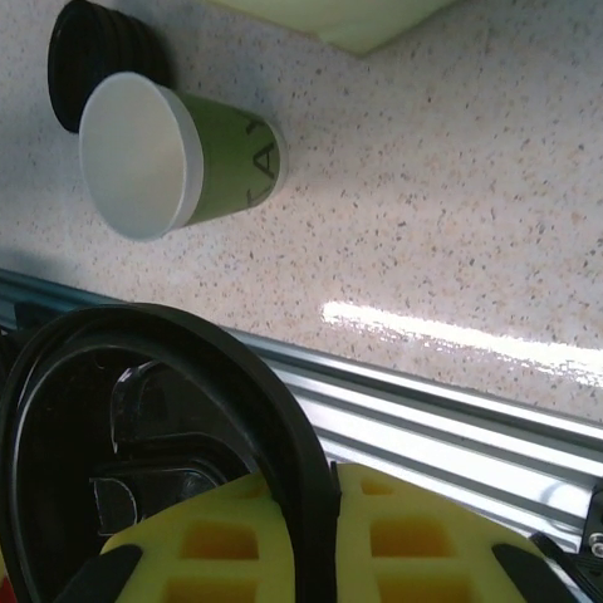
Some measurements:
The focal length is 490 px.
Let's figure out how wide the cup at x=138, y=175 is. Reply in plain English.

Something like 8.1 cm.

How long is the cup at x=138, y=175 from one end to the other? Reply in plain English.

Best guess, 11.5 cm.

